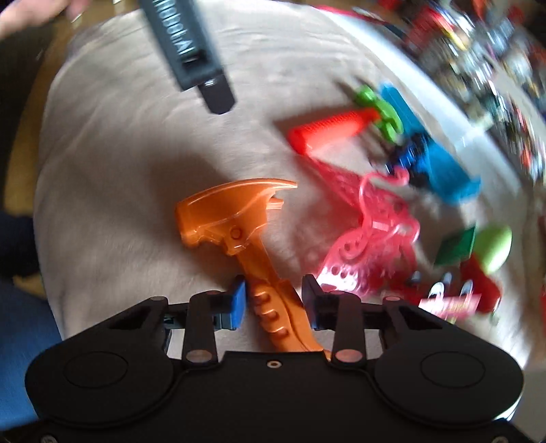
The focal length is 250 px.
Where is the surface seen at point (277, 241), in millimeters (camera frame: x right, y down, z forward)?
(1, 15, 206)

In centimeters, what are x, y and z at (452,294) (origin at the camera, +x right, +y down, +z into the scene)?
(16.1, 6.7, 18.5)

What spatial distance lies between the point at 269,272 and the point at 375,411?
12.8 cm

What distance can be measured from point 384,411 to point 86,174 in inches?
10.22

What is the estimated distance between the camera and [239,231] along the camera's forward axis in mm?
158

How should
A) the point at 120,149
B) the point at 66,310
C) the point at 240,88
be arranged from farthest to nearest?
1. the point at 240,88
2. the point at 120,149
3. the point at 66,310

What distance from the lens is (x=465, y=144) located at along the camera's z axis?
1.217 feet

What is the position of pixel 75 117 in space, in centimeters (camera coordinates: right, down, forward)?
(-22.7, -11.9, 20.3)

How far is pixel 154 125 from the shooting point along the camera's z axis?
221 mm

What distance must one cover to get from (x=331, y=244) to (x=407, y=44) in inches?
21.75

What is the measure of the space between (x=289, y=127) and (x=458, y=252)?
219 mm

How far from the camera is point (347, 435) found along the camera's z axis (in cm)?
3.3

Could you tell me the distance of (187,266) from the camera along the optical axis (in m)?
0.181

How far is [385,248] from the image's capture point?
0.679 ft

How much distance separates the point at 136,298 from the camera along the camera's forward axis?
16.2 cm

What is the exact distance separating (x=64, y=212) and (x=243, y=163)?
17.4cm

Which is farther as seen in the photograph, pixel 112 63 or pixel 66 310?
pixel 112 63

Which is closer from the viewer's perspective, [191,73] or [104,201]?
[191,73]

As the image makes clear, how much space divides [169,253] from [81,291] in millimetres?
83

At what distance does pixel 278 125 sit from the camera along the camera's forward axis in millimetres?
255

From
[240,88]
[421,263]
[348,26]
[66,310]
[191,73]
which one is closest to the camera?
[191,73]

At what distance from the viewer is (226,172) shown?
8.65 inches
